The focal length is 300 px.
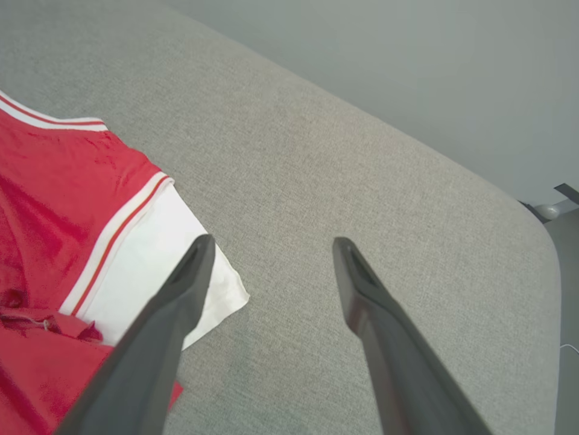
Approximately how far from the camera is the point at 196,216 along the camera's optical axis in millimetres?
260

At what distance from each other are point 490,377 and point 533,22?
1.424 ft

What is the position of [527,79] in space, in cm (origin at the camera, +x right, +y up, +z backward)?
(34.6, 20.1, -44.8)

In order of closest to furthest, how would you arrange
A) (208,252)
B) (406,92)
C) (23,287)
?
(208,252), (23,287), (406,92)

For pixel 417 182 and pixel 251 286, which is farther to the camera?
pixel 417 182

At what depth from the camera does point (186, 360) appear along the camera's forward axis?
0.22 m

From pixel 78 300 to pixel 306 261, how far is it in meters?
0.19

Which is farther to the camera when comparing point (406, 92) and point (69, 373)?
point (406, 92)

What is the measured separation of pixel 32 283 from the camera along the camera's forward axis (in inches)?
7.71

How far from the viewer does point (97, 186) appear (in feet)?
0.78

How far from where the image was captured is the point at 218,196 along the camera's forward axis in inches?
10.78

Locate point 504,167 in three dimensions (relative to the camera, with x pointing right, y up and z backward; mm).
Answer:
(399, 94, -580)

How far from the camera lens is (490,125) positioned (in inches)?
20.86

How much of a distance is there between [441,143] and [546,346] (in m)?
0.39

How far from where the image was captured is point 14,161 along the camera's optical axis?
0.23 m

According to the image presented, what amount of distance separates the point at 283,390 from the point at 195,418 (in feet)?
0.23

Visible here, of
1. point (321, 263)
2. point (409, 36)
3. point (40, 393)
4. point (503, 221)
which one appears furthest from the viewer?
point (409, 36)

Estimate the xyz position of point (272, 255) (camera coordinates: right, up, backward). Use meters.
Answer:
(-0.015, -0.035, -0.268)

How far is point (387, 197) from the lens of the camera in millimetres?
336

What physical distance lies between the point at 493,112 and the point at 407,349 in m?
0.57

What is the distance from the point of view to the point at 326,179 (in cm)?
31.9

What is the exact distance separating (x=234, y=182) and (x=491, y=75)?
17.36 inches
